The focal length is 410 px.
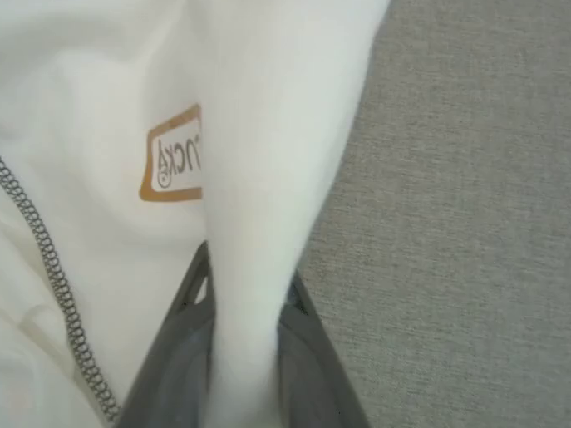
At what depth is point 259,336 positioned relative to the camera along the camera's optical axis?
7.5 centimetres

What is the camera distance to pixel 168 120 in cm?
11.9

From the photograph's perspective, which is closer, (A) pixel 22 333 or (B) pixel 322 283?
(A) pixel 22 333

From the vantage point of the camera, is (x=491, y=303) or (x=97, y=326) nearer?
(x=97, y=326)

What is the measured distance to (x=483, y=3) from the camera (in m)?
0.21

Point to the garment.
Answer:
[278,125]

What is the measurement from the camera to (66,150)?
4.85 inches

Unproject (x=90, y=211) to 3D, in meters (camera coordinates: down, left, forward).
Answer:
(-0.001, 0.063, 0.126)

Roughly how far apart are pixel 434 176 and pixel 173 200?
113 millimetres

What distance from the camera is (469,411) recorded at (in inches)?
6.32

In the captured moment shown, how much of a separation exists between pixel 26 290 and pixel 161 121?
0.08m

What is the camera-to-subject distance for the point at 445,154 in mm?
183

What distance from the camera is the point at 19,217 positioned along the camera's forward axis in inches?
5.34

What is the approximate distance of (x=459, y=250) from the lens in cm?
17.3

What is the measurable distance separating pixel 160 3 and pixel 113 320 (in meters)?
0.10

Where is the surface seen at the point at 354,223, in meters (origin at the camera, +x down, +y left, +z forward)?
(0.004, -0.028, 0.173)

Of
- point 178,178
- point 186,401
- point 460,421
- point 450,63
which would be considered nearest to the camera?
point 186,401
